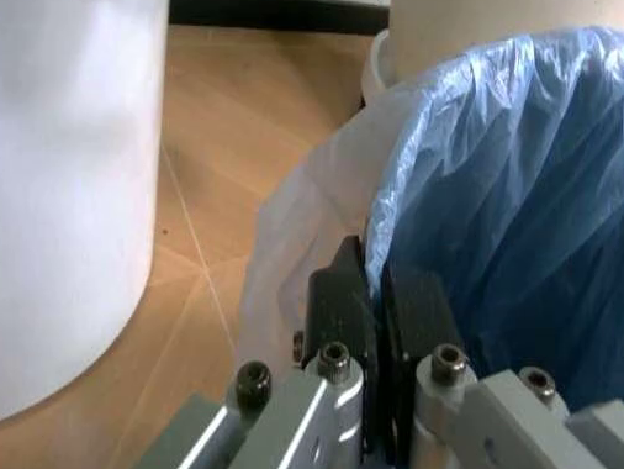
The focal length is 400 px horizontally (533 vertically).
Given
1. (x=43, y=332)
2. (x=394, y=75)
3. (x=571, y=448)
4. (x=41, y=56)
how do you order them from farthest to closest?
1. (x=394, y=75)
2. (x=43, y=332)
3. (x=41, y=56)
4. (x=571, y=448)

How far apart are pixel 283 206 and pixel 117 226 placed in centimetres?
23.4

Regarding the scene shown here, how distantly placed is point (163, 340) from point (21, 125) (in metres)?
0.259

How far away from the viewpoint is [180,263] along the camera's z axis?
0.520m

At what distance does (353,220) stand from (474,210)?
3.28 inches

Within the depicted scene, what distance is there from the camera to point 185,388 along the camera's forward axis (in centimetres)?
43.8

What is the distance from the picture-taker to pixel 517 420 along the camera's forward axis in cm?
6.5

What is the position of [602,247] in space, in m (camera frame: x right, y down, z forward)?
(0.157, 0.005, 0.203)

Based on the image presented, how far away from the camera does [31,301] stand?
1.020 feet

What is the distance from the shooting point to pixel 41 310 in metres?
0.323

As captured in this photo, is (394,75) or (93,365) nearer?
(93,365)

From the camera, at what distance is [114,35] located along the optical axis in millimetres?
260

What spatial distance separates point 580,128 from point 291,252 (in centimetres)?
14.3

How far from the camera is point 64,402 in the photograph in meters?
0.392

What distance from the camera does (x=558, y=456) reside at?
59 millimetres

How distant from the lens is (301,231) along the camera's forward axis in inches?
6.31

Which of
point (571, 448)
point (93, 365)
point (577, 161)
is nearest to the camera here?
point (571, 448)

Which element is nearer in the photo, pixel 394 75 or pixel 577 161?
pixel 577 161

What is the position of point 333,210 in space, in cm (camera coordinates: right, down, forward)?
(0.9, -0.7, 15.1)

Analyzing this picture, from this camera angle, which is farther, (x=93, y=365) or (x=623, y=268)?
(x=93, y=365)

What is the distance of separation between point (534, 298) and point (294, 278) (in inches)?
6.03

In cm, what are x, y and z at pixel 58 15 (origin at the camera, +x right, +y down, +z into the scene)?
(-13.4, -8.7, 22.2)

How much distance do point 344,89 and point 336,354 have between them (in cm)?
83.5
